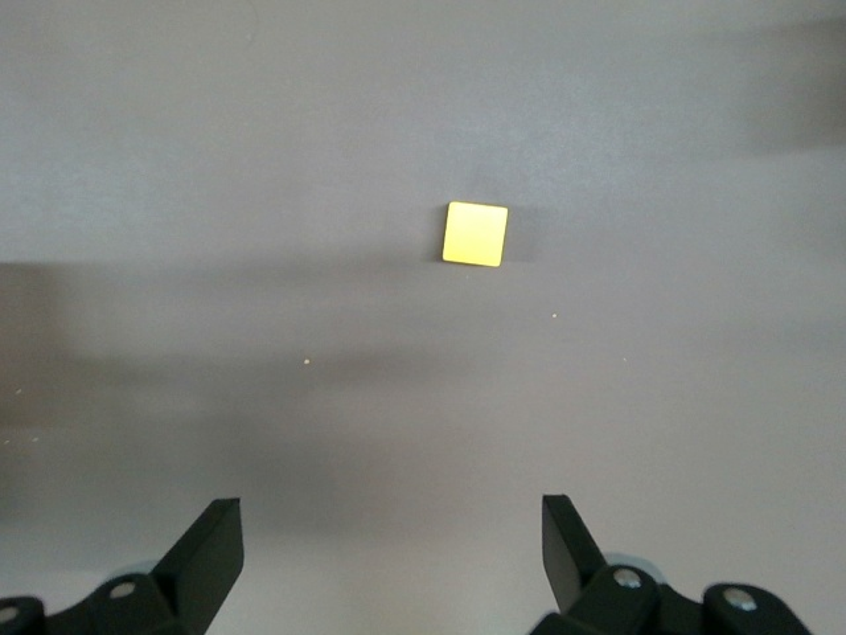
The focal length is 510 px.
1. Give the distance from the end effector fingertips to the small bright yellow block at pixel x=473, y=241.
297 millimetres.
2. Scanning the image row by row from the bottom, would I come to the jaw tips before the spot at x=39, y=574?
No.
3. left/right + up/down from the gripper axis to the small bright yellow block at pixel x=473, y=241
Right by 53 millimetres / up by 94 millimetres.
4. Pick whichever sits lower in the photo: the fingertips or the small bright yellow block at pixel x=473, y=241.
The fingertips.
